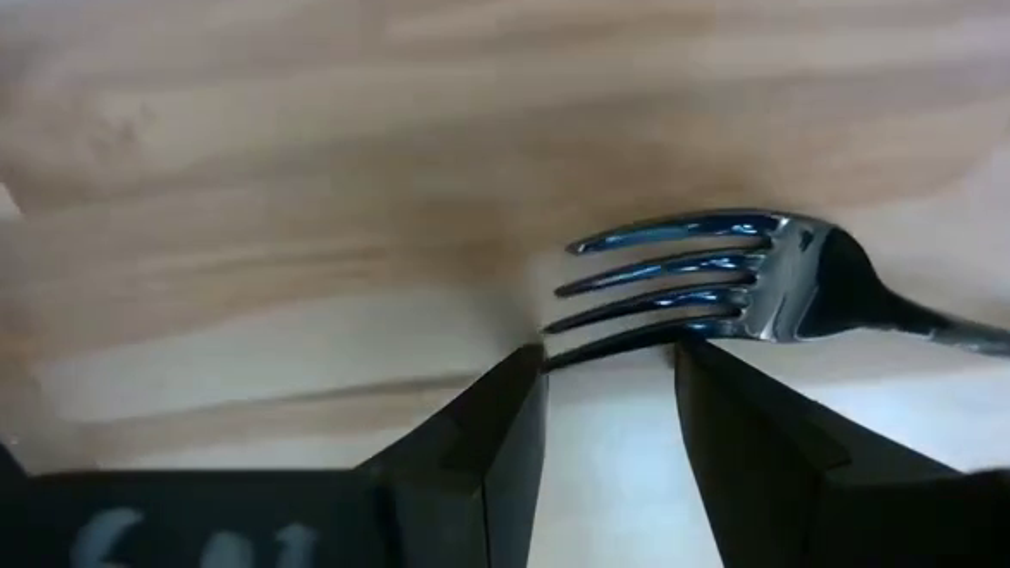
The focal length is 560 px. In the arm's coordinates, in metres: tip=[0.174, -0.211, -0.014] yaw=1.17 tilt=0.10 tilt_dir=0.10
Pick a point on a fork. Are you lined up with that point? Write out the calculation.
Fork: at (804, 293)
Spot straight below the gripper: (607, 361)
Offset right in the image ≈ 0.034 m
Offset up in the image ≈ 0.017 m
Image right, in the arm's axes = (cos(yaw), sin(yaw)) = (cos(1.17), sin(1.17)) = (0.390, 0.921)
Image up, in the arm's axes = (-sin(yaw), cos(yaw)) = (-0.921, 0.390)
Move = offset right × image right + offset up × image up = 0.034 × (0.390, 0.921) + 0.017 × (-0.921, 0.390) = (-0.002, 0.038) m
Target = tip + move = (0.174, -0.211) + (-0.002, 0.038) = (0.172, -0.173) m
Distance to move = √((-0.002)² + 0.038²) = 0.038 m
Lined up (within 0.02 m)? 0.038 ≥ 0.02, so no
